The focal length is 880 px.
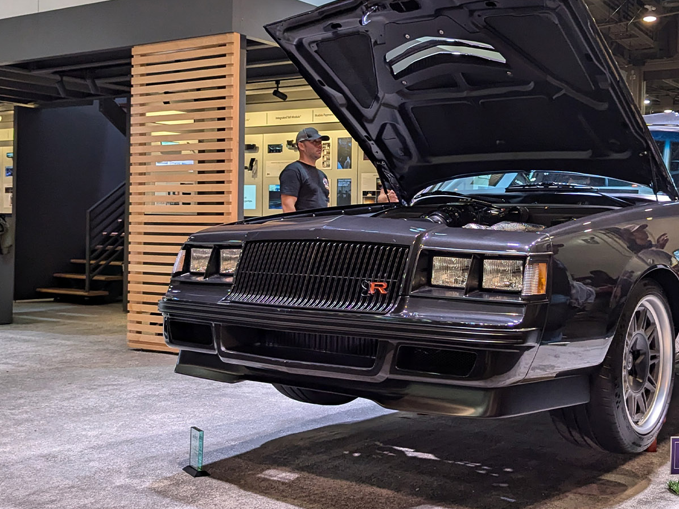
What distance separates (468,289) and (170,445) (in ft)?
5.91

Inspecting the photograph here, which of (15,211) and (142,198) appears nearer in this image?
(142,198)

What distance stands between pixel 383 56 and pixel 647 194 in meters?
1.39

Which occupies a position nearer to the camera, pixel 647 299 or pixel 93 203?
pixel 647 299

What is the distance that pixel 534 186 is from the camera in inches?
173

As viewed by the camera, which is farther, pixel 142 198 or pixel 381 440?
pixel 142 198

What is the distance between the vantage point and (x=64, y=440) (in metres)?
4.12

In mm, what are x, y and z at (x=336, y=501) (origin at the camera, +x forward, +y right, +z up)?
(3134, -9, -880)

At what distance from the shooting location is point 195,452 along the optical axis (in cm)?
350

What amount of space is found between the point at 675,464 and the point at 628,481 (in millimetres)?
245

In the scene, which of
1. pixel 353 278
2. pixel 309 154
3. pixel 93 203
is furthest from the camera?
pixel 93 203

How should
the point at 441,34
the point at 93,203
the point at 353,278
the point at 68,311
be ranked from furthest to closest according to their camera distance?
1. the point at 93,203
2. the point at 68,311
3. the point at 441,34
4. the point at 353,278

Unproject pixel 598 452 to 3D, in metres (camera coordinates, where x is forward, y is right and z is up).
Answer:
(3.86, 1.15, -0.88)

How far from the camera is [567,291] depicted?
2.92 metres

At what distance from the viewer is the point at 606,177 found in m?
4.13

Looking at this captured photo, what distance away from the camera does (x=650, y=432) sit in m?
3.64

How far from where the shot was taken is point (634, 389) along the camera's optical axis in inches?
141

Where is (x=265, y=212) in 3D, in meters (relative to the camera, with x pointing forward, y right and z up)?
(12.76, -1.07, 0.60)

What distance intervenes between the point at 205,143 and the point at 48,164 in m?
6.09

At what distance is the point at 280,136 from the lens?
40.5 ft

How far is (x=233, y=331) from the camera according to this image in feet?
10.9

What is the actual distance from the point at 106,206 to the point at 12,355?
19.1 feet

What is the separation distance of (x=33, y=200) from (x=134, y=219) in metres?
5.25
